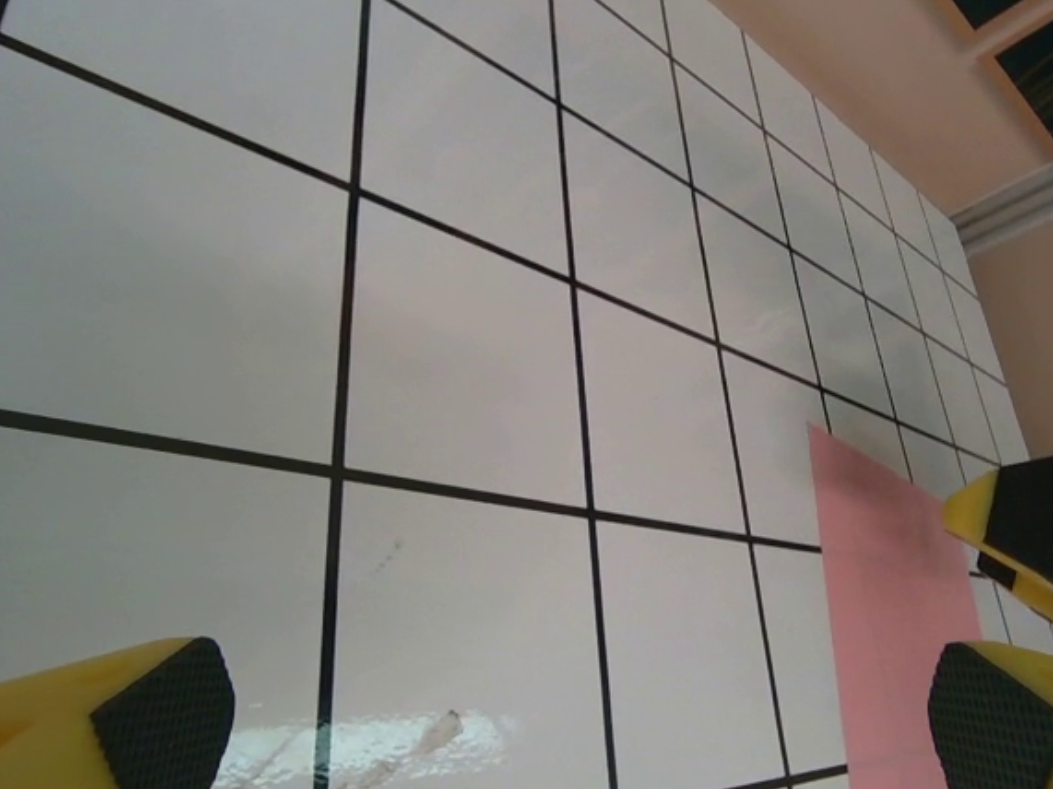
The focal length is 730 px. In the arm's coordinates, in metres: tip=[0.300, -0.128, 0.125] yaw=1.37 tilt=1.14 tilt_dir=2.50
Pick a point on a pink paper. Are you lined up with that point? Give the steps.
Pink paper: at (895, 570)
Where the gripper would land, going straight down: (242, 730)
Offset right in the picture ≈ 0.352 m
Offset up in the picture ≈ 0.106 m
Picture right, in the arm's axes = (cos(yaw), sin(yaw)) = (cos(1.37), sin(1.37)) = (0.199, 0.980)
Picture up, in the arm's axes = (-sin(yaw), cos(yaw)) = (-0.980, 0.199)
Move = offset right · picture right + offset up · picture up = 0.352 · (0.199, 0.980) + 0.106 · (-0.980, 0.199) = (-0.034, 0.366) m
Target = tip + move = (0.300, -0.128) + (-0.034, 0.366) = (0.266, 0.238) m
Distance to move = √((-0.034)² + 0.366²) = 0.368 m
Lined up (within 0.02 m)? 0.368 ≥ 0.02, so no
